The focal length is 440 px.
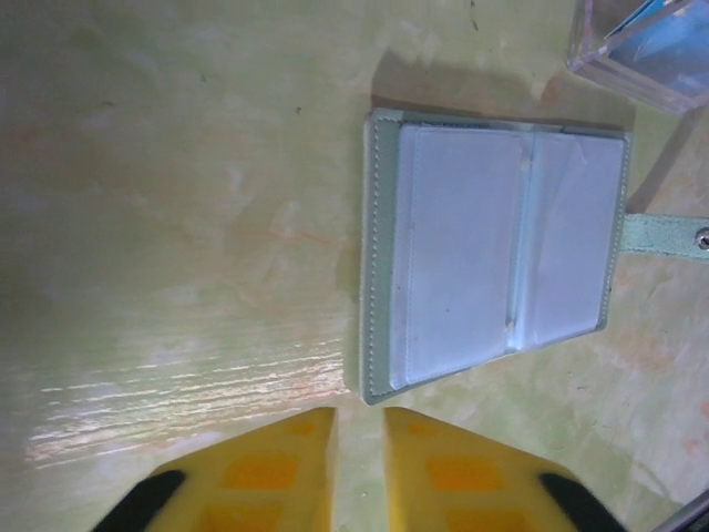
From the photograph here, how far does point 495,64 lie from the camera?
168 mm

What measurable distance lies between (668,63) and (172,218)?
22.3cm

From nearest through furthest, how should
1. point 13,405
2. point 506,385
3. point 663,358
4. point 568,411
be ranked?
1. point 13,405
2. point 506,385
3. point 568,411
4. point 663,358

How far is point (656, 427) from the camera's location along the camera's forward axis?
1.033ft

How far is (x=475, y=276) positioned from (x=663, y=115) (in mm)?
162

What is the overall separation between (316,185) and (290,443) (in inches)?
3.41

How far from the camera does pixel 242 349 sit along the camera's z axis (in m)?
0.138

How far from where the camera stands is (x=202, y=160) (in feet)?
0.396

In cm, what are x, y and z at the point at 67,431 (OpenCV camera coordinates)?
(-7.8, 4.5, 11.7)

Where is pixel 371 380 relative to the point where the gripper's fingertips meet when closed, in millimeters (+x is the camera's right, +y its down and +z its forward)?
(5, 13, 66)

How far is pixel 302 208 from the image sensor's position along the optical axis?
0.139 metres

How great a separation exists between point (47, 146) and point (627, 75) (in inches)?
9.08

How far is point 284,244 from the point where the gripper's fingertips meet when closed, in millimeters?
61

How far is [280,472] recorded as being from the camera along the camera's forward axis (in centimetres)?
7.1

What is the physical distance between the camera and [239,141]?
12.5cm

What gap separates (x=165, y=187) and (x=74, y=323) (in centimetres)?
4.2

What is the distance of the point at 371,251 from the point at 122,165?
0.262ft

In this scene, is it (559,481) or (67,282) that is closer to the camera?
(559,481)

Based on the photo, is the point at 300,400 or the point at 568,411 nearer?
the point at 300,400

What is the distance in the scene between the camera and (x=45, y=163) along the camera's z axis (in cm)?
10.3

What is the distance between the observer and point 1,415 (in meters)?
0.109

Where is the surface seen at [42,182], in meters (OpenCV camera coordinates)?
(-0.075, -0.020, 0.103)

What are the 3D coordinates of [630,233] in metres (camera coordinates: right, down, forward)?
(0.149, -0.018, 0.233)

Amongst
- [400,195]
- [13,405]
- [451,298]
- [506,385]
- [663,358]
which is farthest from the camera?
[663,358]

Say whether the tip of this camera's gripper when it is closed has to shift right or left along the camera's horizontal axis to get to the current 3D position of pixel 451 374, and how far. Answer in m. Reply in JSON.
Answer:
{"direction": "right", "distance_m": 0.038}

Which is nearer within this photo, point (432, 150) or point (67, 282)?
point (67, 282)

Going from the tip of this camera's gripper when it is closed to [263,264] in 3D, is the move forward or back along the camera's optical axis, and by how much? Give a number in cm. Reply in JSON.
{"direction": "forward", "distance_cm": 4.1}
